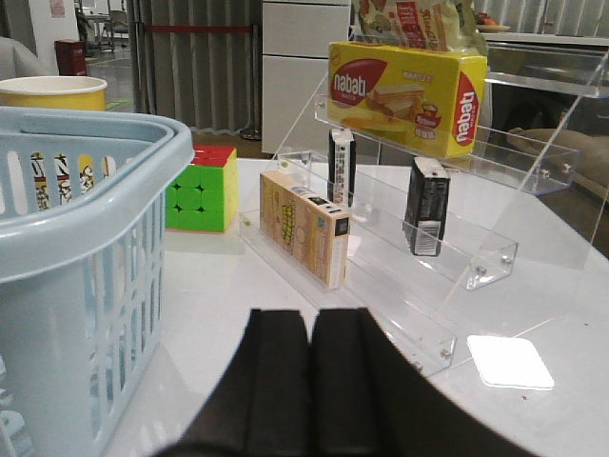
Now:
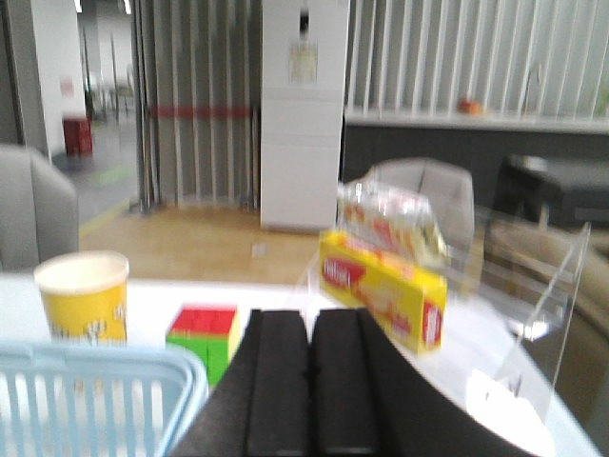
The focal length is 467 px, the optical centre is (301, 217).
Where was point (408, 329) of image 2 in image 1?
[436, 123]
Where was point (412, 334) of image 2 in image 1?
[441, 128]
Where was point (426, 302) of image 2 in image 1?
[463, 75]
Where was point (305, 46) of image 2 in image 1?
out of view
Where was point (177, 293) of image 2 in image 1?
hidden
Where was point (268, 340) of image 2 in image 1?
on the gripper
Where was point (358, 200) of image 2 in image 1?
out of view
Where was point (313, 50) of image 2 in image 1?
out of view
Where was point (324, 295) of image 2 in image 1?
[334, 119]
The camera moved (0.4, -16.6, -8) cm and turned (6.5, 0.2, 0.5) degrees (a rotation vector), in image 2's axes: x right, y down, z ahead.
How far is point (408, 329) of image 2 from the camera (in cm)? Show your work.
In image 1: (436, 123)
Lens distortion: small
With the camera's turn undone = (436, 123) rotated by (-6.5, -0.2, -0.5) degrees = (431, 176)
Disparity in y = 176 - 329 = -153 px
Pixels from centre = 176 - 217 = -41 px
Depth = (focal length * move down - pixels from centre * move ahead) / disparity = (467 * (-16.6) - (-41) * (-8)) / (-153) = (-7752.2 - 328) / (-153) = -8080.2 / (-153) = 52.8 cm
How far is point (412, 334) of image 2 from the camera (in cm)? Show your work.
In image 1: (441, 128)
Lens distortion: small
With the camera's turn undone = (441, 128) rotated by (-6.5, -0.2, -0.5) degrees = (437, 181)
Disparity in y = 181 - 334 = -153 px
Pixels from centre = 181 - 217 = -36 px
Depth = (focal length * move down - pixels from centre * move ahead) / disparity = (467 * (-16.6) - (-36) * (-8)) / (-153) = (-7752.2 - 288) / (-153) = -8040.2 / (-153) = 52.6 cm
